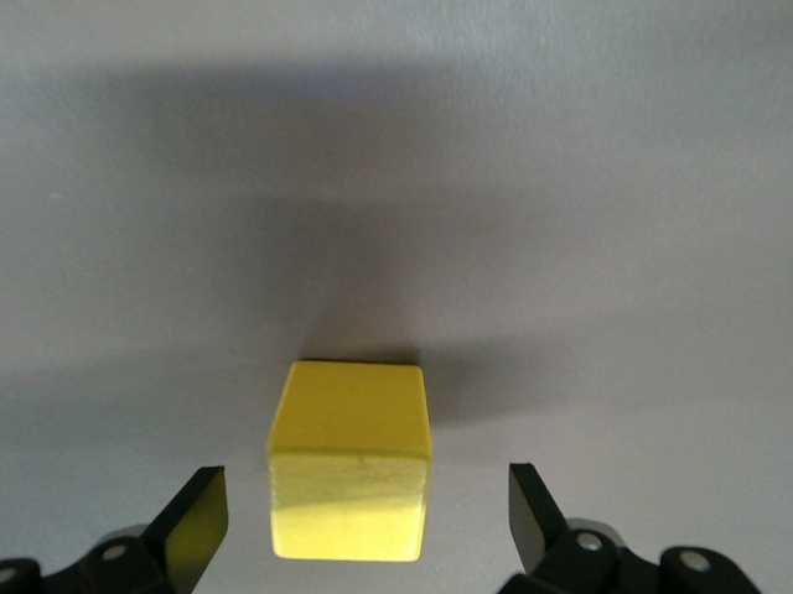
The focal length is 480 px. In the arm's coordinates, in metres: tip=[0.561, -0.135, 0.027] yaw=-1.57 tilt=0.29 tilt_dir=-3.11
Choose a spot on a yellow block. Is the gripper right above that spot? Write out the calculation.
Yellow block: pixel (351, 460)
Spot straight below the gripper: (367, 473)
Gap right in the picture ~ -0.004 m
Gap up in the picture ~ 0.018 m
Picture right, in the arm's axes = (cos(yaw), sin(yaw)) = (cos(-1.57), sin(-1.57)) = (0.001, -1.000)
Picture up, in the arm's axes = (-sin(yaw), cos(yaw)) = (1.000, 0.001)
Move = gap right * picture right + gap up * picture up = -0.004 * (0.001, -1.000) + 0.018 * (1.000, 0.001) = (0.018, 0.004) m
Goal = tip + move = (0.561, -0.135) + (0.018, 0.004) = (0.579, -0.131) m
Length of the move = sqrt(0.018**2 + 0.004**2) = 0.018 m
Lined up (within 0.02 m)? 0.018 < 0.02, so yes
